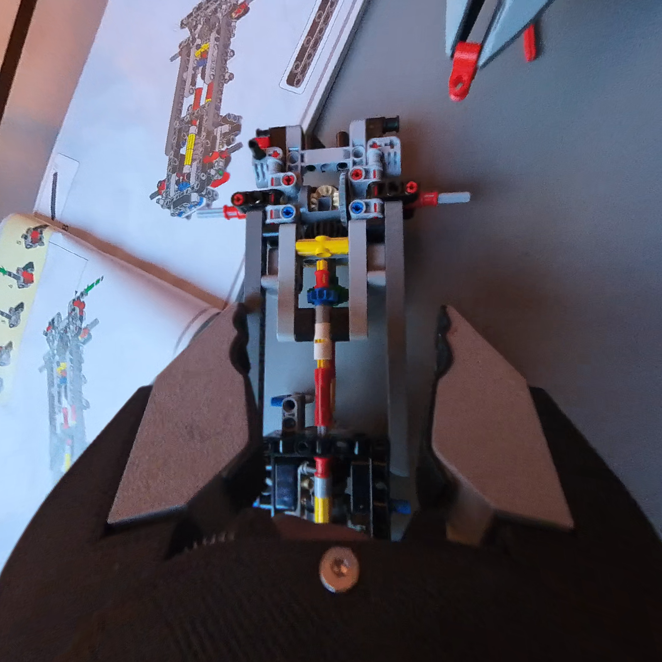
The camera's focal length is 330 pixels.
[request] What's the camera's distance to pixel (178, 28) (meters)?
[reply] 0.235 meters
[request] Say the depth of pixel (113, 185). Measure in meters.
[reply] 0.243 meters
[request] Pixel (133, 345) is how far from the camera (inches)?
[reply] 8.1 inches
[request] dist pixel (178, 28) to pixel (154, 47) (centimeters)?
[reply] 2.2 centimeters
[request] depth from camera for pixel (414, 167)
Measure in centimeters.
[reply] 18.5 centimeters
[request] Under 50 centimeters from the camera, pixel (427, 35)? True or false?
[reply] True
